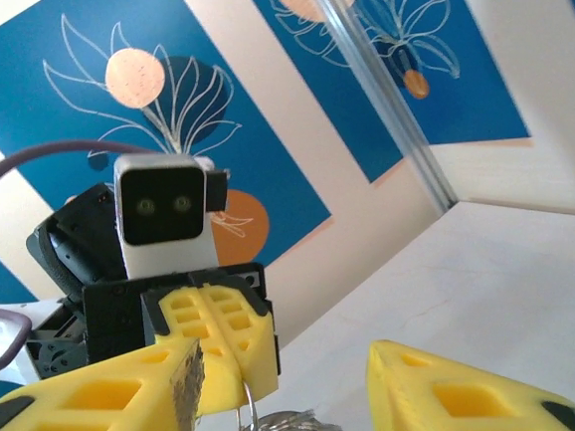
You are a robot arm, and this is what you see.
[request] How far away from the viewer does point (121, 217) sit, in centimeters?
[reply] 18.9
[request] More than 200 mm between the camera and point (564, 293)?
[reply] yes
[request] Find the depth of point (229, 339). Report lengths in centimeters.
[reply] 15.5
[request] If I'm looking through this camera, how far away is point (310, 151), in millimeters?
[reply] 798
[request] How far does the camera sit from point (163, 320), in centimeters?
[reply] 16.4
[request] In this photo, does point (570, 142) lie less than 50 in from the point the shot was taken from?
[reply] yes
